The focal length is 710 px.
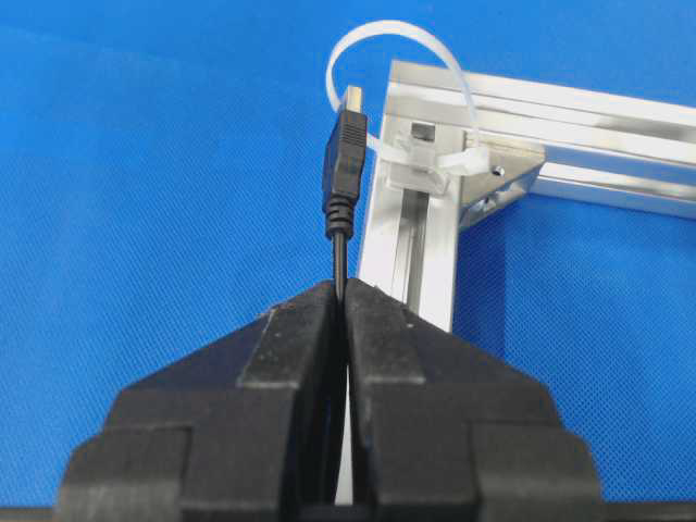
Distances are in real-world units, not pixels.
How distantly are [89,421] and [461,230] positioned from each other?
0.134 meters

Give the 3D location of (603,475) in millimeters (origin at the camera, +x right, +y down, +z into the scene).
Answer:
(77, 61, 210)

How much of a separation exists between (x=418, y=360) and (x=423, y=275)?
104 mm

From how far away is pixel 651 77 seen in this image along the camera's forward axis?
11.88 inches

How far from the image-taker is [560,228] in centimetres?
25.6

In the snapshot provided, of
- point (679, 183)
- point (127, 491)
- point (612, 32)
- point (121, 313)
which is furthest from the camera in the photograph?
point (612, 32)

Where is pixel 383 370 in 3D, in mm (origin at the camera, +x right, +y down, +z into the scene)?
(6, 14, 100)

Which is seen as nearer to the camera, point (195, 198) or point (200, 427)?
point (200, 427)

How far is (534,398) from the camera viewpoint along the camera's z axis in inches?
3.50

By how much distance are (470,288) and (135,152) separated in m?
0.131

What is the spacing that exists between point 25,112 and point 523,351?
201mm

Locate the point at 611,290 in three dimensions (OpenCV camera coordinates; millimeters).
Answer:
(93, 7, 245)

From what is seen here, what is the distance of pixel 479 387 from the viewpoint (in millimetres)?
93

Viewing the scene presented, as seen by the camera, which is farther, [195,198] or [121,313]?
[195,198]

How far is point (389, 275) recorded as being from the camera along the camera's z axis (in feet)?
0.675

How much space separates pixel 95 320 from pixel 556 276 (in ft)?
0.508

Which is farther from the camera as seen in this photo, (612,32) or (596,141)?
(612,32)

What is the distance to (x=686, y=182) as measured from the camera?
0.248m

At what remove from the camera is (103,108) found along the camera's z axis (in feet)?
0.886

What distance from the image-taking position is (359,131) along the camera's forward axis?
0.505 feet

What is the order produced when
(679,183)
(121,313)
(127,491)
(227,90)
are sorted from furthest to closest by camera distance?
1. (227,90)
2. (679,183)
3. (121,313)
4. (127,491)

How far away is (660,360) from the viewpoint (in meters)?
0.232

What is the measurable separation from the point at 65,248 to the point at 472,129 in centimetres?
14.3
